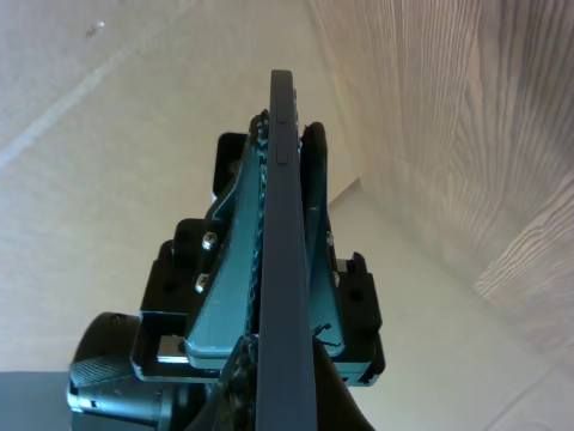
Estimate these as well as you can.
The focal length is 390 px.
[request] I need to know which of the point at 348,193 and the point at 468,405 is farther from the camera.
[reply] point at 348,193
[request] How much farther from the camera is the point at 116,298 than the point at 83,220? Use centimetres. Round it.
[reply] 17
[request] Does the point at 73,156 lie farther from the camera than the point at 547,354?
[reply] no
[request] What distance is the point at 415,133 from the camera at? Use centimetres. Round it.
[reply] 53
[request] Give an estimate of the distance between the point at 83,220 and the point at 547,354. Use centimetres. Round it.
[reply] 90
